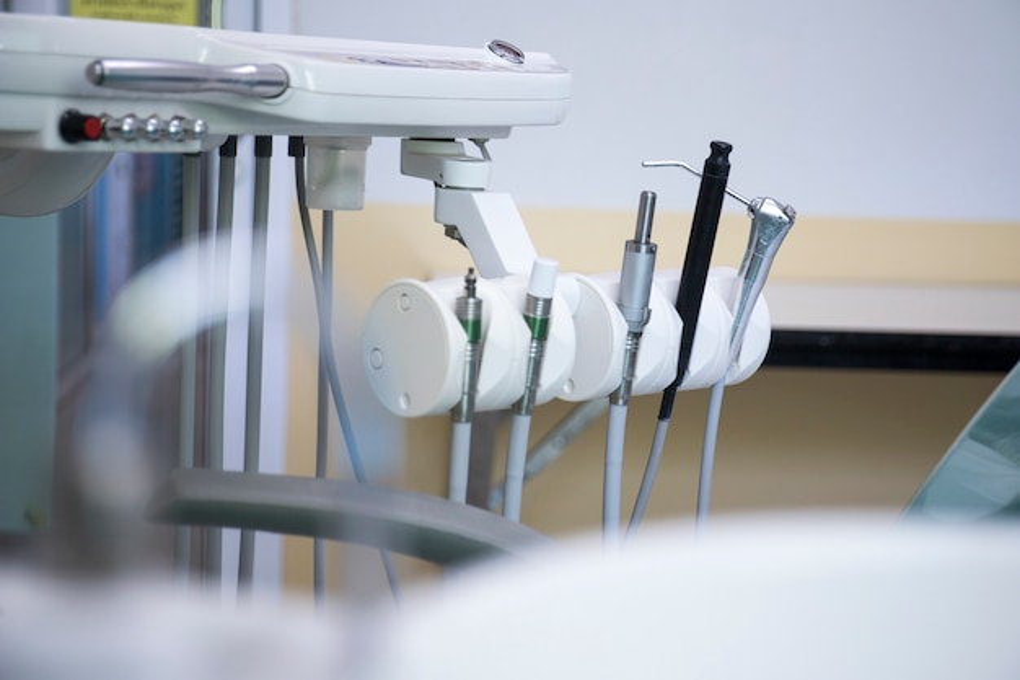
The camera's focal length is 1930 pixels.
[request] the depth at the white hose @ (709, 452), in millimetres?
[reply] 1335 millimetres
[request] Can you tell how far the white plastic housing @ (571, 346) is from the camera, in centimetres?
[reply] 120.6 centimetres
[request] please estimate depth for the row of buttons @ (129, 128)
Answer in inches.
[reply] 41.8 inches
